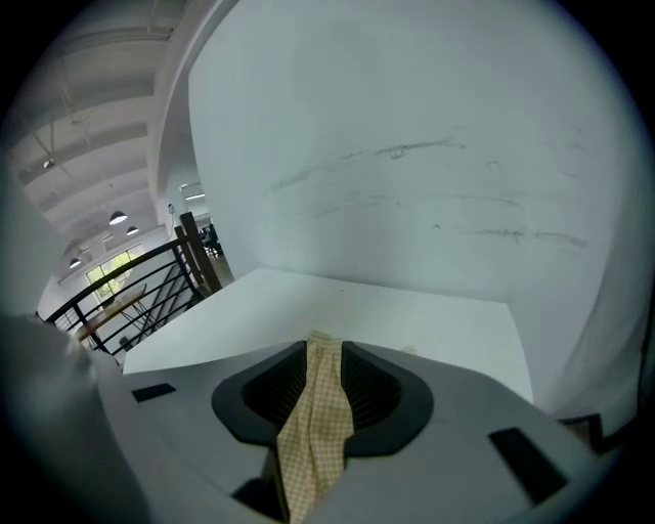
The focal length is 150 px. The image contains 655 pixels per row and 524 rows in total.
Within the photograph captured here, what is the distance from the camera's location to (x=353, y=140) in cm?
25.0

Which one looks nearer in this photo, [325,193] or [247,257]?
[325,193]

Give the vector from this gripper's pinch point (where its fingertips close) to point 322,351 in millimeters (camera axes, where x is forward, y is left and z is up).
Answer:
(117, -4, -83)

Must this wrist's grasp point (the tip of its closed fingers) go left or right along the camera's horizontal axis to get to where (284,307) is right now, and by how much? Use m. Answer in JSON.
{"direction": "left", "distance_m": 0.089}

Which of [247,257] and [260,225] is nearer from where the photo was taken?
[260,225]

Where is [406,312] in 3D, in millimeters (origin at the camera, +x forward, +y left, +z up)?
(259, -151, -89)

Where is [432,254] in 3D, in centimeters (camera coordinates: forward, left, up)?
(26.3, -20.7, 2.0)

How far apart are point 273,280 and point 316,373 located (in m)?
0.348

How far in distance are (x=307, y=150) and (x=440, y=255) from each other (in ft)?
1.180

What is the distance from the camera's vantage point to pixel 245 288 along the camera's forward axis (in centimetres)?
47.9

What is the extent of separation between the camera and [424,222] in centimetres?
25.0

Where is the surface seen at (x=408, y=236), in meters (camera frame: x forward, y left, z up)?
(0.276, -0.162, 0.054)

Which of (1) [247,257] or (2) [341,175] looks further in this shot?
(1) [247,257]

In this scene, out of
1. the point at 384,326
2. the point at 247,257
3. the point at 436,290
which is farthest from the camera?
the point at 247,257

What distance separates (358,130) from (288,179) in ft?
0.697

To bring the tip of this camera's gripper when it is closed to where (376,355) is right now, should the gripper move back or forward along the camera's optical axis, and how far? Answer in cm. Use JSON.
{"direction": "back", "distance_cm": 3.0}

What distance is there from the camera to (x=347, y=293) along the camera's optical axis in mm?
353

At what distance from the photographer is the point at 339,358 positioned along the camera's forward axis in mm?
205

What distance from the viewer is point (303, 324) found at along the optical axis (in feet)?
0.953

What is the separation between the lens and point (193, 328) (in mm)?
330

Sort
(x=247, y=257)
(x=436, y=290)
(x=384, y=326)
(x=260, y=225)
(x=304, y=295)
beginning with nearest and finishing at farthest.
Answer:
(x=384, y=326), (x=436, y=290), (x=304, y=295), (x=260, y=225), (x=247, y=257)

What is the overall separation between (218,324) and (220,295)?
0.565 ft

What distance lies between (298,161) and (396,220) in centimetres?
26.7

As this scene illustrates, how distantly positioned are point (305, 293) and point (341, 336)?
16.6cm

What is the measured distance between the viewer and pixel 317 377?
182mm

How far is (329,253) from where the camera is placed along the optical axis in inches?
15.82

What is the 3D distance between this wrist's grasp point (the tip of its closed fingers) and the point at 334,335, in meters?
0.165
